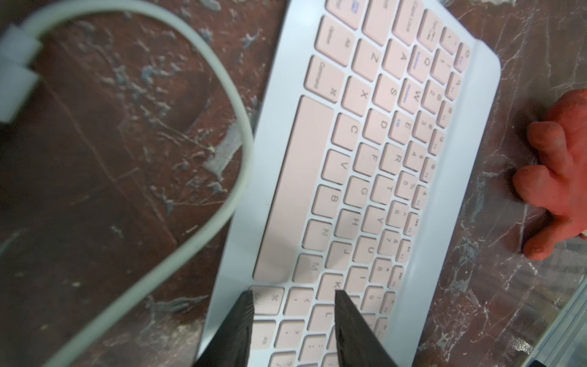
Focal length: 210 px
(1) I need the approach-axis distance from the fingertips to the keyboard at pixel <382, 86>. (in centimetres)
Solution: 5.5
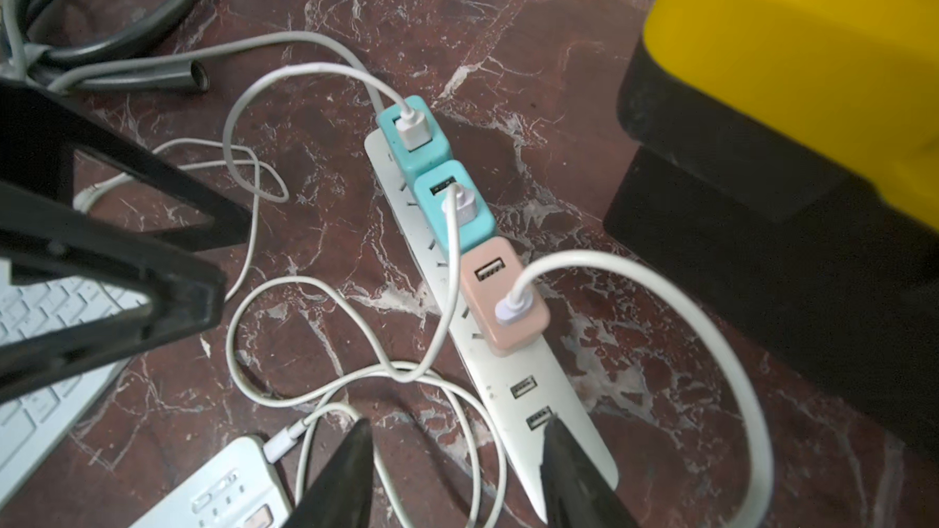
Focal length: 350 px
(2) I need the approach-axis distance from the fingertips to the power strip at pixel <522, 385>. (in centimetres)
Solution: 6.0
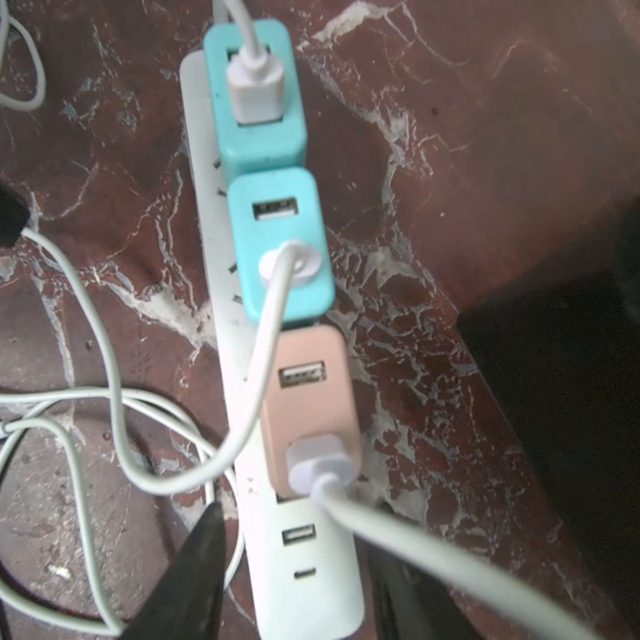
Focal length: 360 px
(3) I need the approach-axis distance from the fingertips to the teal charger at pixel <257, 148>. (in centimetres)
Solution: 4.7
